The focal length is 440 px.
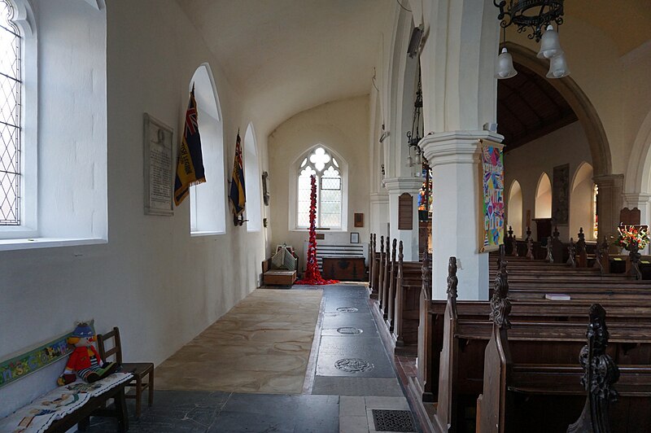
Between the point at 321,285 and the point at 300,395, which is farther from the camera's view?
the point at 321,285

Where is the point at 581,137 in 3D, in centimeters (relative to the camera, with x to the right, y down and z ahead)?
(684, -212, 1170)

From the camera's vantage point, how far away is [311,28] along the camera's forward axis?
7500 mm

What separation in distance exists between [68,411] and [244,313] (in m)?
4.63

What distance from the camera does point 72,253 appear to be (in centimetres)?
312

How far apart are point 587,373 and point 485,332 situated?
148cm

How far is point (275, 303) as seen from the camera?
799cm

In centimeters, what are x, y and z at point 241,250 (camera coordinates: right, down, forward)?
(-160, 64, 833)

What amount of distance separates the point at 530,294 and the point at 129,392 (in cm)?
347

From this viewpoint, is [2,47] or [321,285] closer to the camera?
[2,47]

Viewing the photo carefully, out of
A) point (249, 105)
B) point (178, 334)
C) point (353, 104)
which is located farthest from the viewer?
point (353, 104)

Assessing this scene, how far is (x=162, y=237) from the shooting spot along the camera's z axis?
468 centimetres

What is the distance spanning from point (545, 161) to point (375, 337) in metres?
10.9

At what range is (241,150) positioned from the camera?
8.30 m

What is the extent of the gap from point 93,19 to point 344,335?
4349mm

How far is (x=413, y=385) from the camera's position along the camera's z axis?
3648mm

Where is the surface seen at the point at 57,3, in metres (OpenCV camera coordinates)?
(-2.12, -1.68, 3.46)

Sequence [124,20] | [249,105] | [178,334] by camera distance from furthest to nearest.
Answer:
1. [249,105]
2. [178,334]
3. [124,20]

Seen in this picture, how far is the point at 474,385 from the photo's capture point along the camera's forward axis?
265cm

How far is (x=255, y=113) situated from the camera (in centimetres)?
970

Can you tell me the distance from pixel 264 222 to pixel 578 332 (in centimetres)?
914

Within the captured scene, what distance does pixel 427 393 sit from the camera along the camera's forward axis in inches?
128

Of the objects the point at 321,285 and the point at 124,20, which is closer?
the point at 124,20
